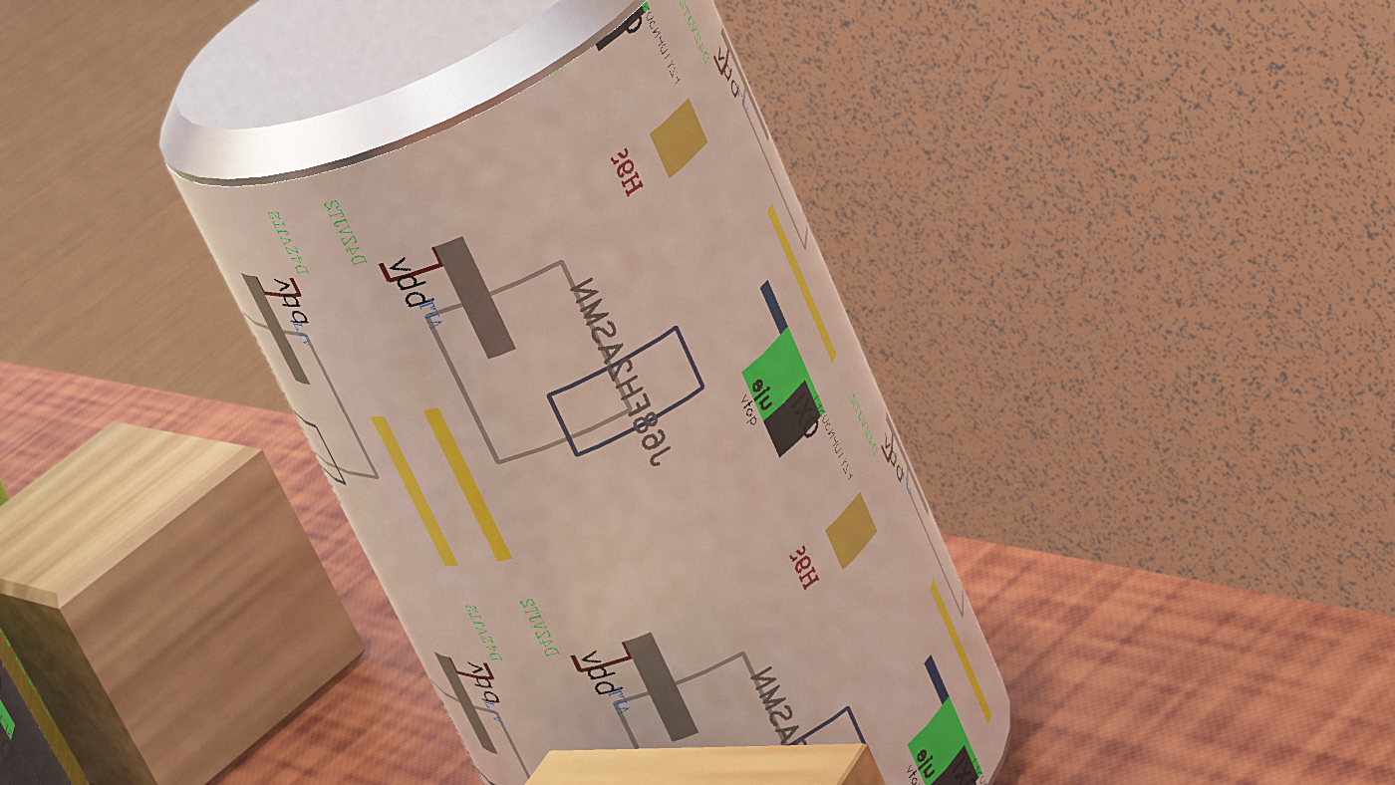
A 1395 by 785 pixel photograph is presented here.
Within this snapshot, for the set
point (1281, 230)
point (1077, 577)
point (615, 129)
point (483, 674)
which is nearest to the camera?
point (615, 129)

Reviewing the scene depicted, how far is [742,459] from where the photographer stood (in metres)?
0.411

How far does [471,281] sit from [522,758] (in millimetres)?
68

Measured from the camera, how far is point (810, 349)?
1.373 ft

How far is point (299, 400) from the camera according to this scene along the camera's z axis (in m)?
0.417

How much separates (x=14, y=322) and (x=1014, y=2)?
2145mm

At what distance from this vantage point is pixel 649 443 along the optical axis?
40.5 centimetres

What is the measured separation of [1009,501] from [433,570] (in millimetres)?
657

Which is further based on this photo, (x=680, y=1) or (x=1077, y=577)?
(x=1077, y=577)

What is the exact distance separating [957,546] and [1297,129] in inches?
15.67

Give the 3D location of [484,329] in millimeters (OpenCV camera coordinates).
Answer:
(-24, -7, 396)

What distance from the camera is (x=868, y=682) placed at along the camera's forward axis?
42.7 centimetres

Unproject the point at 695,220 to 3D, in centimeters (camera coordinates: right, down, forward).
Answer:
(0.0, -1.9, 40.3)

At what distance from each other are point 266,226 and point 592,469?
1.81 inches

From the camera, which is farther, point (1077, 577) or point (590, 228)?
point (1077, 577)

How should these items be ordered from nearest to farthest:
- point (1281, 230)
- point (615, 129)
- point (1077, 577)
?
1. point (615, 129)
2. point (1077, 577)
3. point (1281, 230)

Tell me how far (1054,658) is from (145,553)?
0.137 m

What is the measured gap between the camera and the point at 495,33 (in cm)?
39.1

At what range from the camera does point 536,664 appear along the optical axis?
1.376ft

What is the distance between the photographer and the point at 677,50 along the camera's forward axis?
40.1 centimetres

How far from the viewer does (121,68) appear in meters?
3.461

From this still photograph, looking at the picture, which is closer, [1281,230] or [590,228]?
[590,228]

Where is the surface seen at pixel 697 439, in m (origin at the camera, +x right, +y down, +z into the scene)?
(0.000, 0.005, 0.407)
